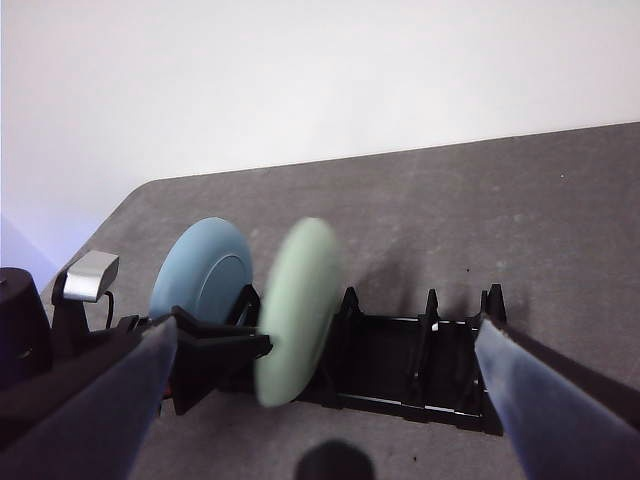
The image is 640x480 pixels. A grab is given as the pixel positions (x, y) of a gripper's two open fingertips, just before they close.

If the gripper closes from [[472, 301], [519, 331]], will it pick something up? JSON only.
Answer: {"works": true}

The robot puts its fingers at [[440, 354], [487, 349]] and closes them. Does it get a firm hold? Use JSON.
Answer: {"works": false, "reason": "misses"}

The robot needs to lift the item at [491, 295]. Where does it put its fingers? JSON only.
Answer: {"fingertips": [[474, 311], [514, 315]]}

